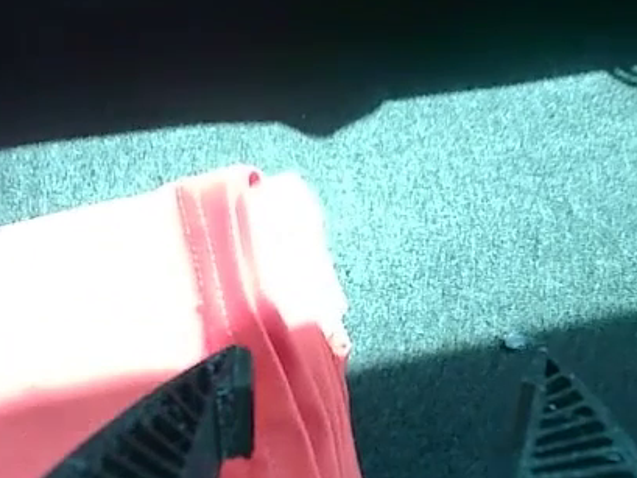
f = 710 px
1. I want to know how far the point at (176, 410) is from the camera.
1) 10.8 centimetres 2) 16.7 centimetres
1)
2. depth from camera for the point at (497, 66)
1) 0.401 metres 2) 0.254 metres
2)
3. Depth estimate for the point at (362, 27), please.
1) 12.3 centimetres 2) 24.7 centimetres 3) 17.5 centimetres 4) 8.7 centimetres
2)
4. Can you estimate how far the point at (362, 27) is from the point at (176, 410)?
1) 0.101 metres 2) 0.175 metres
2)
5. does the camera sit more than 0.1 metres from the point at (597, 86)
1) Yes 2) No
1)
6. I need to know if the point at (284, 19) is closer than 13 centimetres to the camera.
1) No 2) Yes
1)
